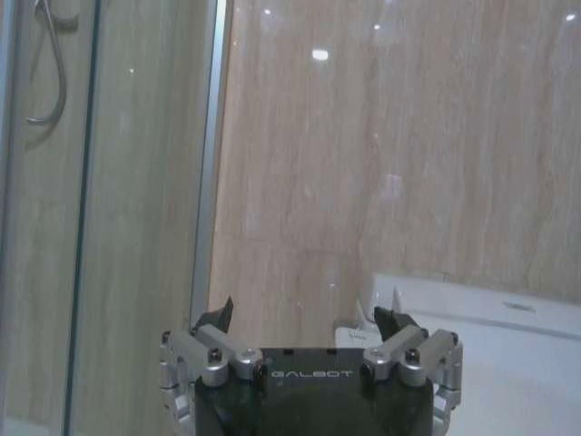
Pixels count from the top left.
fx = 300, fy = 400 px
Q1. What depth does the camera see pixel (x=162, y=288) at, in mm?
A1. 678

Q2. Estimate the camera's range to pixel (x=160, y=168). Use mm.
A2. 585

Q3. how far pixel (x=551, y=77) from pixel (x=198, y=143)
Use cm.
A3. 85.7

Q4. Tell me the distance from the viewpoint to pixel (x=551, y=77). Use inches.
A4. 27.9

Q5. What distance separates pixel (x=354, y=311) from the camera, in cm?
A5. 71.7

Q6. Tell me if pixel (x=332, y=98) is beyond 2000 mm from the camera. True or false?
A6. False

